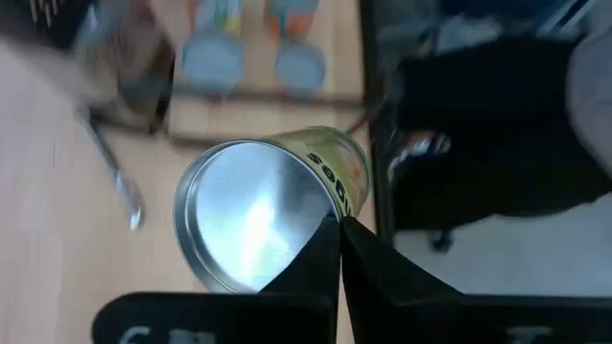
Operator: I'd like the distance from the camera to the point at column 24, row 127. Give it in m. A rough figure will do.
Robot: ~0.36 metres
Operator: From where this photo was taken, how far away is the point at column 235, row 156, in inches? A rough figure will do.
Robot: ~5 inches
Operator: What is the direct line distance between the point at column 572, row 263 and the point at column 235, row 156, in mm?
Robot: ~1774 millimetres
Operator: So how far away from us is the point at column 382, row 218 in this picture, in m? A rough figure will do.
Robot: ~0.43 metres
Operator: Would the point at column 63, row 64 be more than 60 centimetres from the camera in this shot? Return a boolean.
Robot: false
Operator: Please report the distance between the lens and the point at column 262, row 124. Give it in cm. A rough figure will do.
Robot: ~37 centimetres
